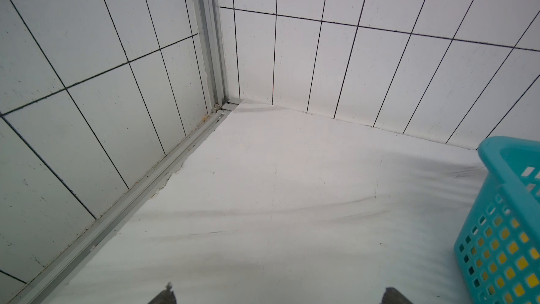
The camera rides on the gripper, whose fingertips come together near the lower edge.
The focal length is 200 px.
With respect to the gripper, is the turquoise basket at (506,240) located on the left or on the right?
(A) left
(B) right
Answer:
(B)
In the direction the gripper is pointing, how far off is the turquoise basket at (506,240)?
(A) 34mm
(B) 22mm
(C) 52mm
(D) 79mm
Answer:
(C)
